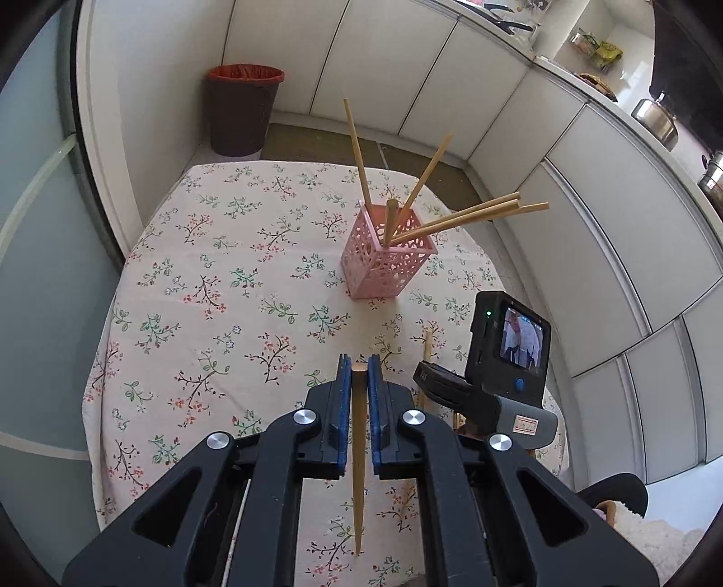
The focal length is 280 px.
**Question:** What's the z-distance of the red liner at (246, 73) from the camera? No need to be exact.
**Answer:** 0.70 m

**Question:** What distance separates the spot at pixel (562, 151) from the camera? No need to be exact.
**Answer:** 0.71 m

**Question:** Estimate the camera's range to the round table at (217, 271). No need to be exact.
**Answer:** 0.31 m

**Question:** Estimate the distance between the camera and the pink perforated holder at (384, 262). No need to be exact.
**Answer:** 0.30 m

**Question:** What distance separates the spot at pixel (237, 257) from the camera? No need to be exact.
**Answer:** 0.33 m

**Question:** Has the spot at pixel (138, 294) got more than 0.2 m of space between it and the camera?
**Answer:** yep

